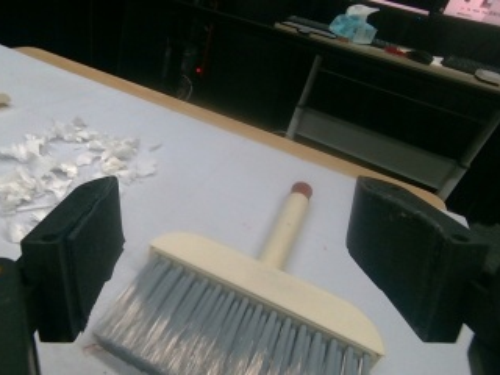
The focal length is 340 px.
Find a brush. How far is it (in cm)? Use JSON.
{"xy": [253, 300], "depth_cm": 23.1}
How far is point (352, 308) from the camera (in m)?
0.23
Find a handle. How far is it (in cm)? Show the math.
Location: (285, 224)
Opposite edges: (276, 219), (299, 229)
Size in the image = sqrt((299 - 276)**2 + (229 - 219)**2) = 25 px
True size ~ 2.2 cm
Distance = focal length * true size / size in the image = 340 * 2.2 / 25 = 29.9 cm
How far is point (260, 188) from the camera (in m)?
0.37
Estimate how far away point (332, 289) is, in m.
0.27
